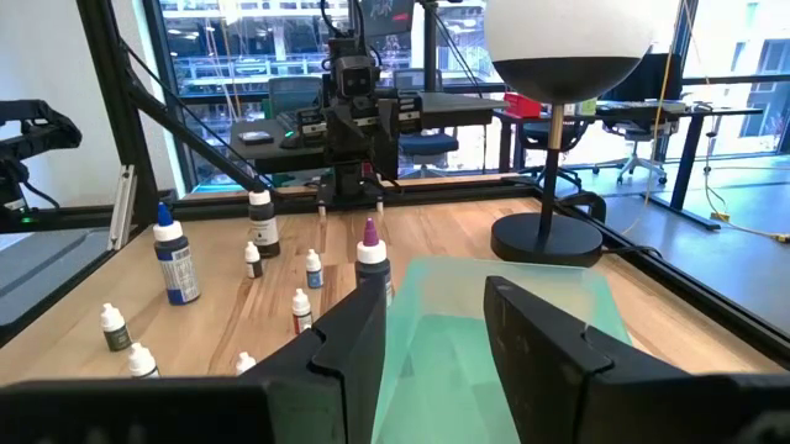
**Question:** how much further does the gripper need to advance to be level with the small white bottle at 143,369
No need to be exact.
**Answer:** 167 millimeters

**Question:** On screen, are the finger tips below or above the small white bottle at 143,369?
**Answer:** above

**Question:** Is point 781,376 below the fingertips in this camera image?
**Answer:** yes

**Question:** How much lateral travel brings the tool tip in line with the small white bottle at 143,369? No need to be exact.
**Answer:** 222 millimeters to the left

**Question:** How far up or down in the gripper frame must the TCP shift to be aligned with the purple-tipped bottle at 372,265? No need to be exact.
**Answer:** 110 millimeters down

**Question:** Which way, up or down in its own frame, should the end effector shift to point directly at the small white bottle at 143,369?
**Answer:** down

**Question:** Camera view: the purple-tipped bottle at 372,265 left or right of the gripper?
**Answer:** left

